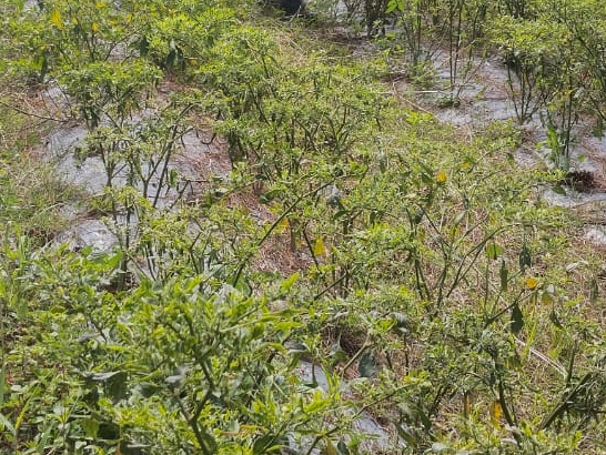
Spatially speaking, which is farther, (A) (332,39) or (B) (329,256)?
(A) (332,39)

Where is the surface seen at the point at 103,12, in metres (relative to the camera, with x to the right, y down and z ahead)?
(-0.95, -1.02, 4.01)

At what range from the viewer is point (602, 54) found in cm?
340

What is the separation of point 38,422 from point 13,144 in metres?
1.81

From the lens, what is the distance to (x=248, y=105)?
3343 mm

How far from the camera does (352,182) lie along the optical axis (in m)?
2.77

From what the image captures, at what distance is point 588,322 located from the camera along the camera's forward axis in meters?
2.42

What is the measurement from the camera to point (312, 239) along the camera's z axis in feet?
9.50

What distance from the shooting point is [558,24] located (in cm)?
341

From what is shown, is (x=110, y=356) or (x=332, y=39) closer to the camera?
(x=110, y=356)

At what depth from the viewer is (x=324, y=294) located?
2459 mm

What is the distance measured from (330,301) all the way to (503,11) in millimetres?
2858

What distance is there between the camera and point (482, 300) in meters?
2.72

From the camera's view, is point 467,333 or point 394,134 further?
point 394,134

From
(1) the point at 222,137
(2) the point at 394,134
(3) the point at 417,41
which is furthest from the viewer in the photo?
(3) the point at 417,41

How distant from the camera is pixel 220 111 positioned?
3351mm

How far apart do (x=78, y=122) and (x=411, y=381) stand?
237cm

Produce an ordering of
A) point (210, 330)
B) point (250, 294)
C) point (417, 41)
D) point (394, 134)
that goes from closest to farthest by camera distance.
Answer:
point (210, 330), point (250, 294), point (394, 134), point (417, 41)

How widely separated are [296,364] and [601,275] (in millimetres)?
1491

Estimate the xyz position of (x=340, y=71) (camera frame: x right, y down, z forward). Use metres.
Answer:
(0.15, -0.61, 3.37)

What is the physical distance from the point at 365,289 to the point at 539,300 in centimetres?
64

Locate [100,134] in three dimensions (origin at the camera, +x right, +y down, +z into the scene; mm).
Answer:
(-665, -304, 2797)

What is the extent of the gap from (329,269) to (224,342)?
22.6 inches
